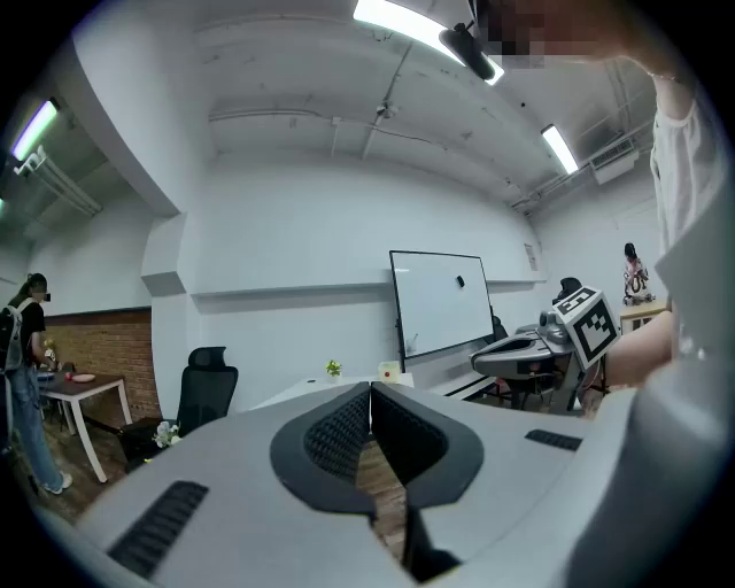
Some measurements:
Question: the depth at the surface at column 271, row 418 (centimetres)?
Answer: 6.5cm

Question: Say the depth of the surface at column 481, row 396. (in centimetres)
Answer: 175.8cm

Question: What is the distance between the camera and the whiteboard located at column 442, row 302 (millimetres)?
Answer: 1532mm

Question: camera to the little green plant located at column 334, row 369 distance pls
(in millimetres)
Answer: 1090mm

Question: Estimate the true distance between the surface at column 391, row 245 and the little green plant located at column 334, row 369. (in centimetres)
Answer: 125.0cm

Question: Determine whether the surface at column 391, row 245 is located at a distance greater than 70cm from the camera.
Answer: Yes

